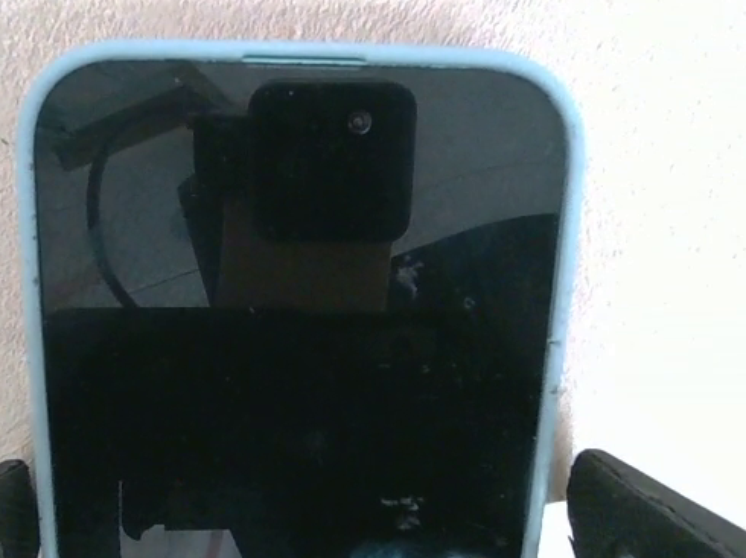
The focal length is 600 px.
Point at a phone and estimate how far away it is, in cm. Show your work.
Location: (300, 251)
Opposite edges: (30, 343), (562, 347)
Apparent span = √((562 - 30)² + (347 - 343)²) = 532 px
Actual span ≈ 7.4 cm
Depth = focal length · actual span / apparent span = 600 · 7.4 / 532 = 8.3 cm
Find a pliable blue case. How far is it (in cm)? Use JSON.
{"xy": [273, 53], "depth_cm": 7.6}
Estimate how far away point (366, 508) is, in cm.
8.7
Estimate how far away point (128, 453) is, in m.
0.09
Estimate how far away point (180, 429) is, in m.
0.09
